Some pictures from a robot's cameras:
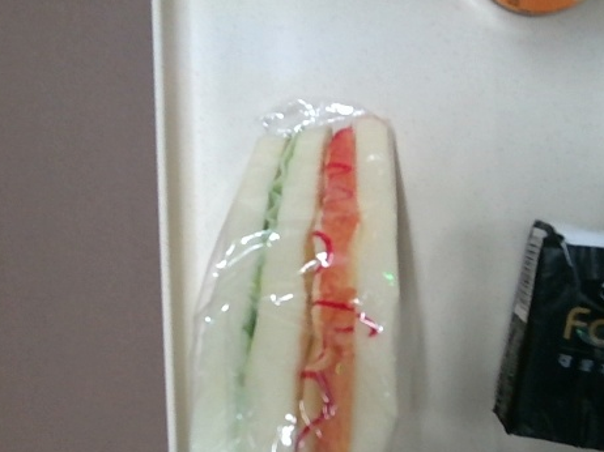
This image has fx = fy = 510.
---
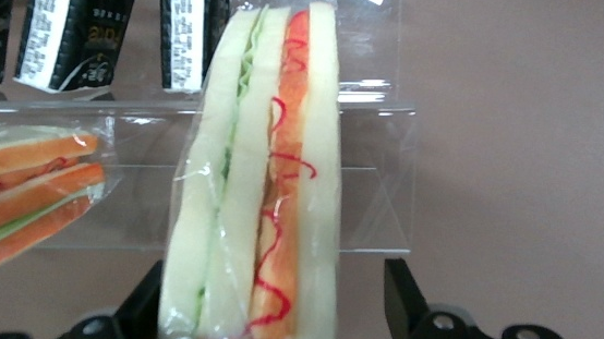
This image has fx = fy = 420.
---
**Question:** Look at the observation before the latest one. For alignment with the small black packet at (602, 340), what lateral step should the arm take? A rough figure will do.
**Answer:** Approximately 10 centimetres right.

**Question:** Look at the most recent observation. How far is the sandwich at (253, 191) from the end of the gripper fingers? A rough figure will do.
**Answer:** Approximately 4 centimetres.

